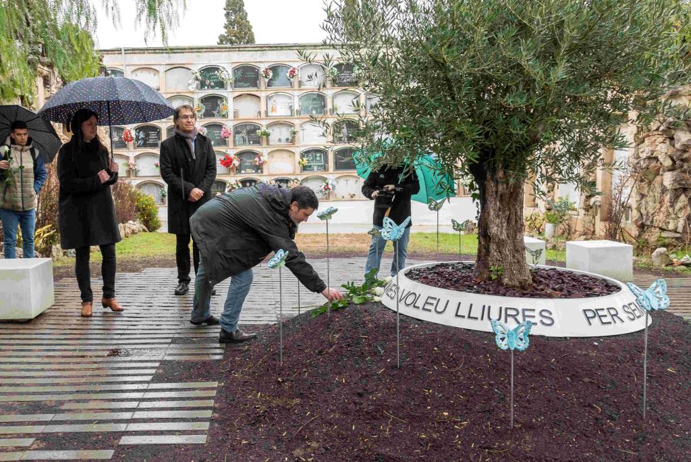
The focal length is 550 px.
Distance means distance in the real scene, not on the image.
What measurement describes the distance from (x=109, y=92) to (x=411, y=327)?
10.3ft

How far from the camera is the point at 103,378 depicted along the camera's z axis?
3.24 metres

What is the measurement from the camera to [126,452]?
7.68 feet

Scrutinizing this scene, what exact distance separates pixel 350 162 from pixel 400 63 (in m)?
13.8

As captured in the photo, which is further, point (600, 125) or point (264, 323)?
point (264, 323)

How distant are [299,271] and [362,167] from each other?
1.55m

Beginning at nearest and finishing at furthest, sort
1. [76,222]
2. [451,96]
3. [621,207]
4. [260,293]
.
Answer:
[451,96], [76,222], [260,293], [621,207]

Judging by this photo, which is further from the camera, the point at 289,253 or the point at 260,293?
the point at 260,293

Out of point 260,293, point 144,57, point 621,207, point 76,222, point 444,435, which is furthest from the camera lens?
point 144,57

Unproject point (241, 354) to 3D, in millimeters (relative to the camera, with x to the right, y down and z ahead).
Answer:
(-656, 785, 3490)

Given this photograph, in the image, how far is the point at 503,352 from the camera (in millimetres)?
2701

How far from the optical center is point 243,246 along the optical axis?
347 centimetres

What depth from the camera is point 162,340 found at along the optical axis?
396cm

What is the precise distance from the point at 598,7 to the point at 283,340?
251 cm

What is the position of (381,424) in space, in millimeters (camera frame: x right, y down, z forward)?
(155, 829, 2361)

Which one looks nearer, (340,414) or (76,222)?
(340,414)

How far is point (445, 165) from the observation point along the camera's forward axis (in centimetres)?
302

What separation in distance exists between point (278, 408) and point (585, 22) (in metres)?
2.36

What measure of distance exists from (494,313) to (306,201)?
1.22 meters

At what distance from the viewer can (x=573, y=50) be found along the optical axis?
2.74 m

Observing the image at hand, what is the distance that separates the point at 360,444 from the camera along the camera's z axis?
226cm

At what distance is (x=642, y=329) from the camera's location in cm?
309

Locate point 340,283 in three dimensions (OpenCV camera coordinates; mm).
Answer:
(-56, 581, 6125)
